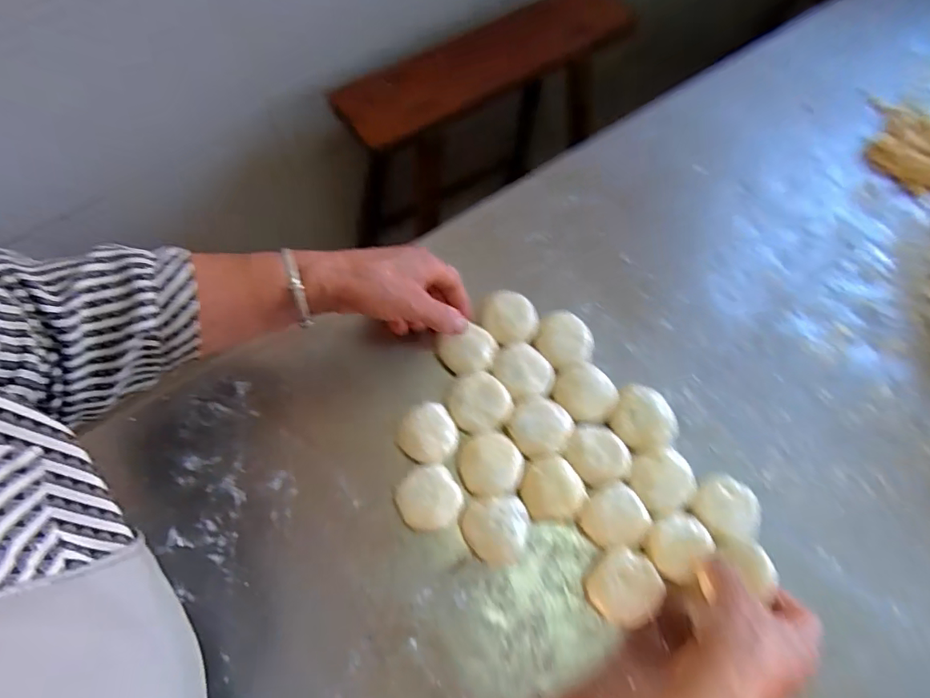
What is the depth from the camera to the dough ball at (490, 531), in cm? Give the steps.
Opposite edges: (459, 524), (530, 524)
Actual span across the line of sight ≈ 6.0 cm
Apparent span = 530 - 459 = 71 px
Focal length ≈ 530 px
Distance from the camera = focal length × actual span / apparent span = 530 × 6.0 / 71 = 44.8 cm
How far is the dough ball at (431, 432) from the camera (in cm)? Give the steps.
Opposite edges: (396, 436), (459, 436)
Actual span across the line of sight ≈ 5.7 cm
Apparent span = 459 - 396 = 63 px
Distance from the camera = focal length × actual span / apparent span = 530 × 5.7 / 63 = 48.0 cm
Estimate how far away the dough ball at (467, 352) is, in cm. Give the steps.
Opposite edges: (436, 348), (498, 348)
Actual span across the line of sight ≈ 5.9 cm
Apparent span = 498 - 436 = 62 px
Distance from the camera = focal length × actual span / apparent span = 530 × 5.9 / 62 = 50.4 cm
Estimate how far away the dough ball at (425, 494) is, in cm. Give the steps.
Opposite edges: (394, 499), (465, 499)
Actual span across the line of sight ≈ 6.2 cm
Apparent span = 465 - 394 = 71 px
Distance from the camera = focal length × actual span / apparent span = 530 × 6.2 / 71 = 46.3 cm
